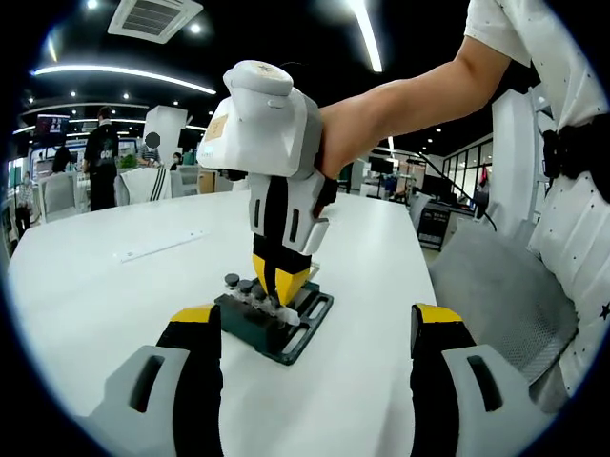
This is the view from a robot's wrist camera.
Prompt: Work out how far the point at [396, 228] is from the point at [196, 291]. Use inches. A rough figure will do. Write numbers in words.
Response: thirty-one inches

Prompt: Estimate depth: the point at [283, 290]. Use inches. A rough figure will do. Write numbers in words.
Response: seven inches

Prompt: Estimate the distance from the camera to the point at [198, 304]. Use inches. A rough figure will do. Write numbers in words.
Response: ten inches

